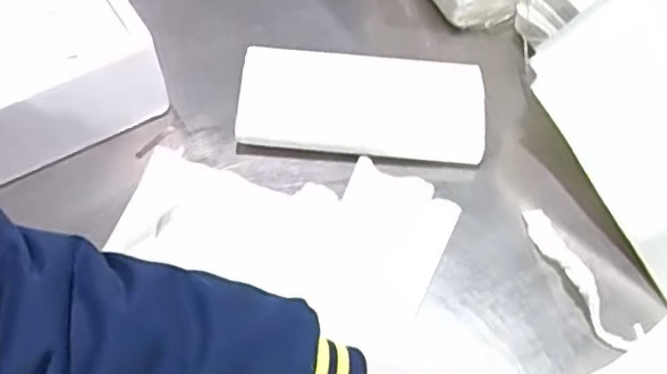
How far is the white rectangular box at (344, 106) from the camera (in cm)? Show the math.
Opposite edges: (238, 95), (485, 116)
Real size ≈ 27.1 cm
Size in the image = sqrt((485 - 238)^2 + (116 - 95)^2) = 248 px
Focal length ≈ 680 px
Distance = focal length * real size / size in the image = 680 * 27.1 / 248 = 74.3 cm
